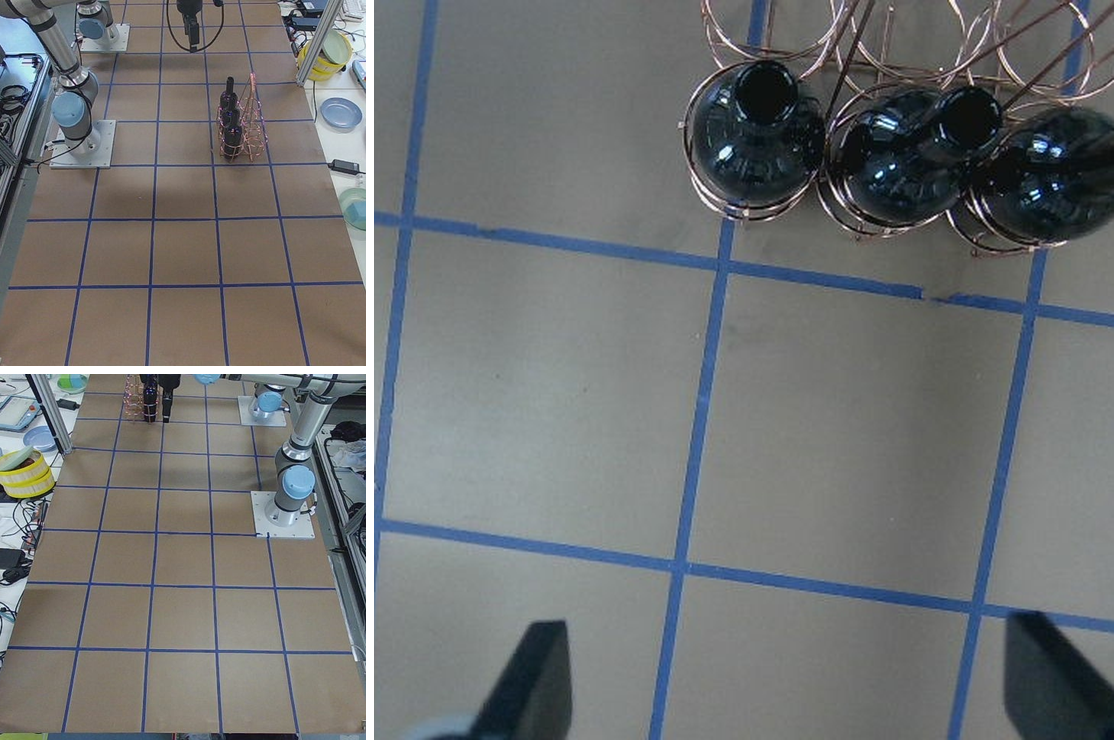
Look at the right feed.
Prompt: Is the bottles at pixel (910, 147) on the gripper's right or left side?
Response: right

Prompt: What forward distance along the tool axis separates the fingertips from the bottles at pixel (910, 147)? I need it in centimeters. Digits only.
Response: 20.0

